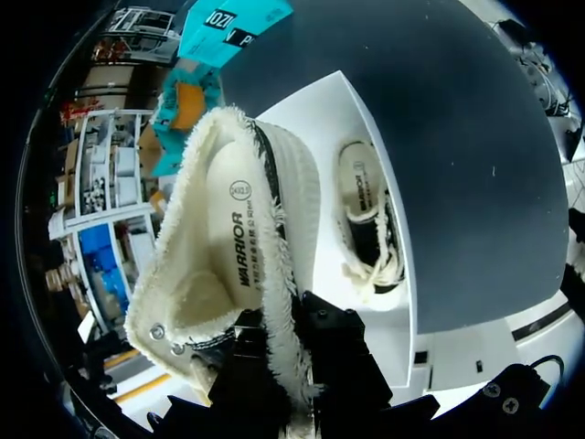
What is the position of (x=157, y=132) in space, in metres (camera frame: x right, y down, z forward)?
(-1.125, -0.750, 1.124)

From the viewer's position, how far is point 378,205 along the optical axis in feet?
0.62

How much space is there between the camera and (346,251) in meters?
0.23

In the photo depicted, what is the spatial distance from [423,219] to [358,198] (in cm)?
10.8

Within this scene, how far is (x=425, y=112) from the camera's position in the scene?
20.6cm

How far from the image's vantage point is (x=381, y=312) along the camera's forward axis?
0.30 meters

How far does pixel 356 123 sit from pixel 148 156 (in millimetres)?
1745

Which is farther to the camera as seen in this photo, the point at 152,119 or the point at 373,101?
the point at 152,119

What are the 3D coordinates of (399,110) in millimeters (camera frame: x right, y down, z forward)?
(157, -176, 228)

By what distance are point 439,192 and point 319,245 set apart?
0.22 metres

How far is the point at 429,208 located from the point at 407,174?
0.198ft

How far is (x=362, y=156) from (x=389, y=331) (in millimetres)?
301

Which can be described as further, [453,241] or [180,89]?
[180,89]

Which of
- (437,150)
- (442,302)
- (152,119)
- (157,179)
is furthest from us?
(157,179)

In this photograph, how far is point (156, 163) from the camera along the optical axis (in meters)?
1.25

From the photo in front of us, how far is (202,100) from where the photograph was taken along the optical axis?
4.075 ft

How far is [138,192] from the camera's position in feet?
4.53

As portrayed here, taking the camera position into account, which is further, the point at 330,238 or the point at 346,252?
the point at 330,238

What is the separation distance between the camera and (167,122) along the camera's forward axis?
1124mm

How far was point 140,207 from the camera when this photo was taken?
4.579ft

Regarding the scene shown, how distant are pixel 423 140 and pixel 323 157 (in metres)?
0.17

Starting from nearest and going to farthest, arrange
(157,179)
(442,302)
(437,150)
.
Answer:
(437,150) → (442,302) → (157,179)

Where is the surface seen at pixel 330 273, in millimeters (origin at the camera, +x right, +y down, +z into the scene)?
(61, 88, 346)
